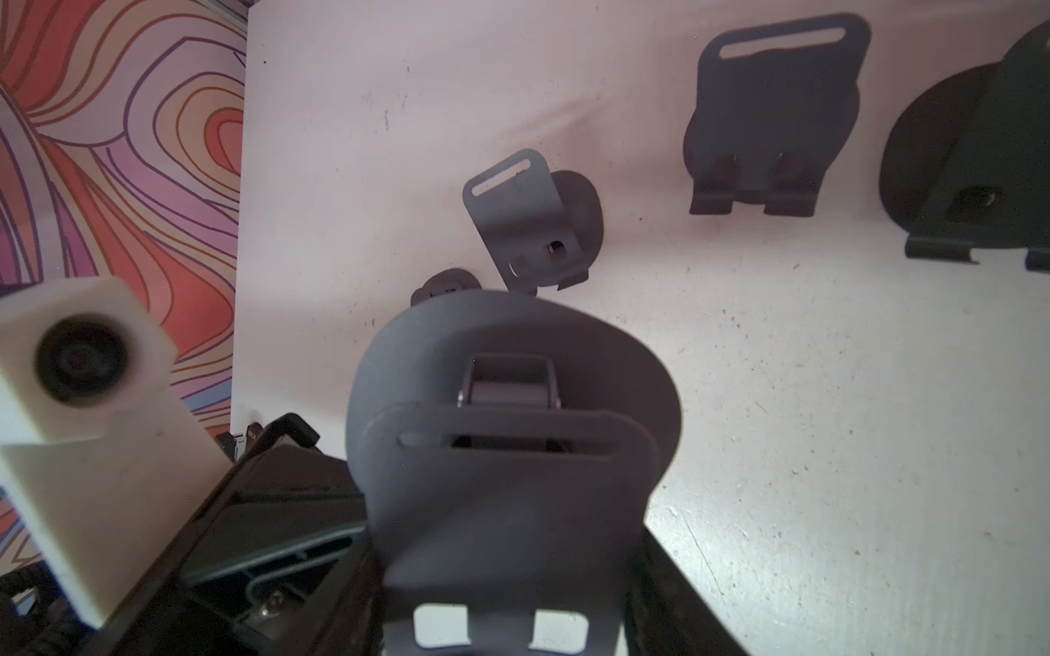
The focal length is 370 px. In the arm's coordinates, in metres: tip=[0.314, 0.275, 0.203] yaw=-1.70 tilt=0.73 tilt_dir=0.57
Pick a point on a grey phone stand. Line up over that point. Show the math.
Grey phone stand: pixel (512, 482)
Spot straight below the gripper: (509, 537)
Error right in the picture ≈ 0.012 m
Error up in the picture ≈ 0.020 m
Picture right, in the arm's axes = (cos(yaw), sin(yaw)) = (cos(-1.70), sin(-1.70)) = (-0.129, -0.992)
Picture up, in the arm's axes = (-sin(yaw), cos(yaw)) = (0.992, -0.129)
Move = error right * picture right + error up * picture up = 0.012 * (-0.129, -0.992) + 0.020 * (0.992, -0.129) = (0.018, -0.014) m
Target = tip + move = (0.314, 0.275) + (0.018, -0.014) = (0.332, 0.261) m
Length of the move = sqrt(0.018^2 + (-0.014)^2) = 0.023 m
Lined up to begin with (within 0.02 m)? 0.023 >= 0.02, so no
